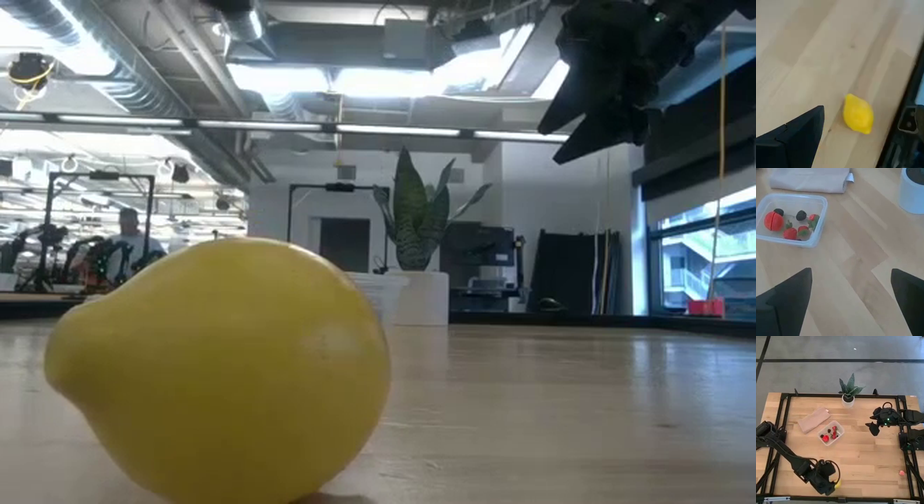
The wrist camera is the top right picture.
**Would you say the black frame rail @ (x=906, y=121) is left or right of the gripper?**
Right.

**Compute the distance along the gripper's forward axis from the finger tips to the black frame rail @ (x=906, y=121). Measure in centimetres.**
11.6 cm along the approach axis.

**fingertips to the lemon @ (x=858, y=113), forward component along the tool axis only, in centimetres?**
Roughly 9.1 cm.

